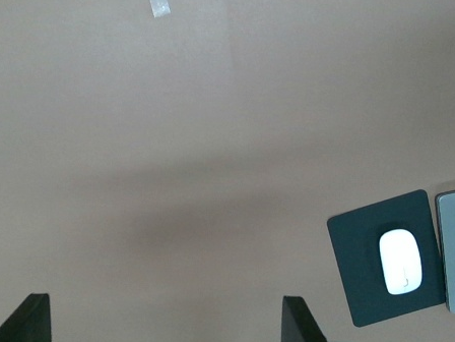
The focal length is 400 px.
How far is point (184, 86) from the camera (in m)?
0.58
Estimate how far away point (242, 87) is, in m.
0.58
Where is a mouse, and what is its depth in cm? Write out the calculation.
Pixel: (400, 261)
Opposite edges: (382, 264), (419, 258)
Span in the image = sqrt((419 - 382)**2 + (264 - 258)**2) = 37 px
True span ~ 5.8 cm
Distance = focal length * true span / span in the image = 400 * 5.8 / 37 = 62.7 cm
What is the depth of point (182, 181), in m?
0.61
